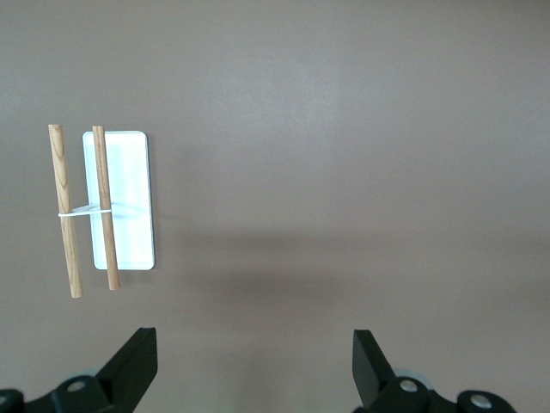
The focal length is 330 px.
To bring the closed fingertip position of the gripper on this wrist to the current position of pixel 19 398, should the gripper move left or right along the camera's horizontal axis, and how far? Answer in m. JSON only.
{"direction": "left", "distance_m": 0.065}

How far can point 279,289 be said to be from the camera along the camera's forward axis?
599 mm

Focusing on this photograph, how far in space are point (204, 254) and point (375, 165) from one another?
1.092 ft

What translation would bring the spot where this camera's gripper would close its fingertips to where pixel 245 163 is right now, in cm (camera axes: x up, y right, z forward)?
(14.2, -4.4, 39.8)

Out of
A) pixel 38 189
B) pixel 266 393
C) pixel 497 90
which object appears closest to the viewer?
pixel 497 90

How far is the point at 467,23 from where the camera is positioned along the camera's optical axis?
0.518 metres

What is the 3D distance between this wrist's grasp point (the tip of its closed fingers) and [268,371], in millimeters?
522

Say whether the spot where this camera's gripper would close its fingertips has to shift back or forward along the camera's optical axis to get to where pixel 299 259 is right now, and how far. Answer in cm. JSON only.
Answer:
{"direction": "forward", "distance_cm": 42.5}

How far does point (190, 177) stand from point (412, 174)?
377mm

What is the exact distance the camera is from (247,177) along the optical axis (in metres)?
0.567

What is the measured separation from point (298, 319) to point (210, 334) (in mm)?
165

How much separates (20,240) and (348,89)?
2.076ft

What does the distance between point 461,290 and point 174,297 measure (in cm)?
51.8

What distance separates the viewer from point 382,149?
0.554 m

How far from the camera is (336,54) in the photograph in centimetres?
53.0

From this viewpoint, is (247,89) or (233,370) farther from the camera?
(233,370)

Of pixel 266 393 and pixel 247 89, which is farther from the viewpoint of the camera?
pixel 266 393

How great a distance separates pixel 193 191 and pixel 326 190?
0.227 meters

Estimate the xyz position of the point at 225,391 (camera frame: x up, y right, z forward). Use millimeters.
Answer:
(-347, -100, 636)

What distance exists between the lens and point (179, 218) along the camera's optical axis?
1.907 ft

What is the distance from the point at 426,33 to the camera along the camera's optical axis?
522mm

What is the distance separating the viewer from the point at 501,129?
21.42 inches

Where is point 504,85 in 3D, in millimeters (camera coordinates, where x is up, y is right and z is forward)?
(201, 367, 533)

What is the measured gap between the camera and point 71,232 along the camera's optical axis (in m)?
0.458

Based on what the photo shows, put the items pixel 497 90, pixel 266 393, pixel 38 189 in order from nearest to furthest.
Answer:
pixel 497 90 < pixel 38 189 < pixel 266 393

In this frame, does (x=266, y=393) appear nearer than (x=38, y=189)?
No

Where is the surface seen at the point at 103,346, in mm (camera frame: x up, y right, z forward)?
(-258, -330, 626)
